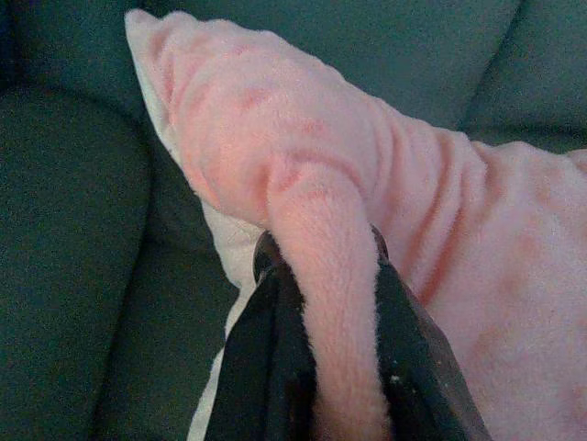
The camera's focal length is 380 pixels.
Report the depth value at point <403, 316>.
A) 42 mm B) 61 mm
B) 61 mm
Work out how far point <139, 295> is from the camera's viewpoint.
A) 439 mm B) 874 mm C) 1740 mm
A) 439 mm
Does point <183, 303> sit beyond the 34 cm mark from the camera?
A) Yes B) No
A) Yes
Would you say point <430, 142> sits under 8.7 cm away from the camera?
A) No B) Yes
A) No
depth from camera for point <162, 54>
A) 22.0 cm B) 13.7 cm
B) 13.7 cm
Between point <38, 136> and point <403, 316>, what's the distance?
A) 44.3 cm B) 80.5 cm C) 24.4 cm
A) 44.3 cm
